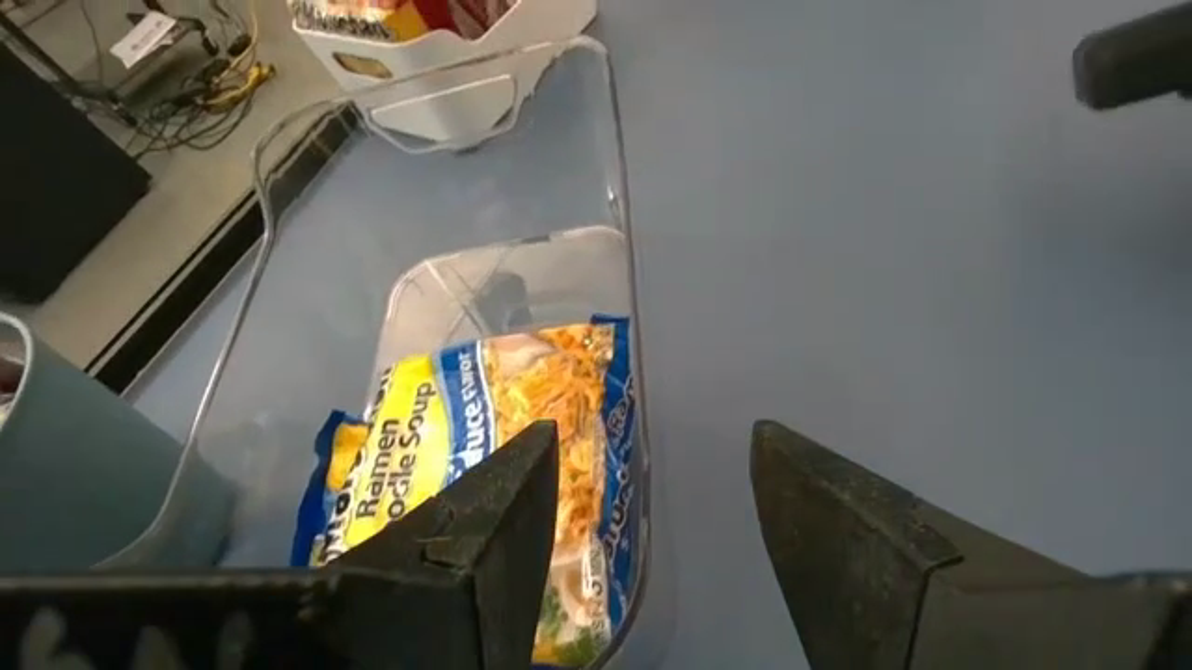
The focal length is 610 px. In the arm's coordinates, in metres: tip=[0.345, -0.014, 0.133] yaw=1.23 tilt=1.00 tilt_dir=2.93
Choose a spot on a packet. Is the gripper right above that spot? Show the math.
Packet: pixel (466, 393)
Where the gripper would land: (709, 614)
Gap right in the image ≈ -0.077 m
Gap up in the image ≈ 0.068 m
Image right, in the arm's axes = (cos(yaw), sin(yaw)) = (cos(1.23), sin(1.23)) = (0.334, 0.942)
Image up, in the arm's axes = (-sin(yaw), cos(yaw)) = (-0.942, 0.334)
Move = gap right × image right + gap up × image up = -0.077 × (0.334, 0.942) + 0.068 × (-0.942, 0.334) = (-0.090, -0.050) m
New position = tip + move = (0.345, -0.014) + (-0.090, -0.050) = (0.255, -0.064) m
Length of the move = √((-0.090)² + (-0.050)²) = 0.103 m
Lined up (within 0.02 m)? 0.103 ≥ 0.02, so no
